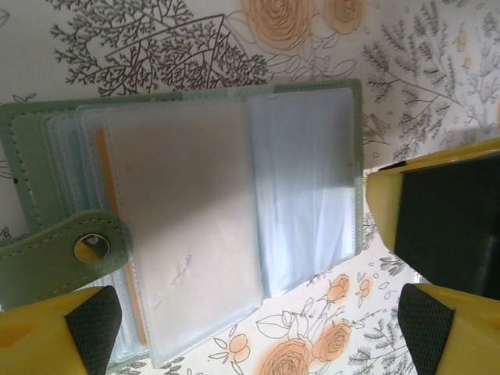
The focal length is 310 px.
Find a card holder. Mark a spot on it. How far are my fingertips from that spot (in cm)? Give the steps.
Where the fingertips would meet: at (258, 299), depth: about 9.4 cm
Card holder: at (231, 185), depth: about 13.0 cm
Forward = object depth - fingertip depth = 13.0 - 9.4 = 3.6 cm
Right of the fingertips: about -1.1 cm
Down from the fingertips: about -3.5 cm
Total distance = sqrt(forward^2 + right^2 + down^2) = sqrt(3.6^2 + (-1.1)^2 + (-3.5)^2) = 5.1 cm
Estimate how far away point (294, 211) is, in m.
0.150
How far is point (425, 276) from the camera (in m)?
0.119
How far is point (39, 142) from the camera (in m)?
0.097
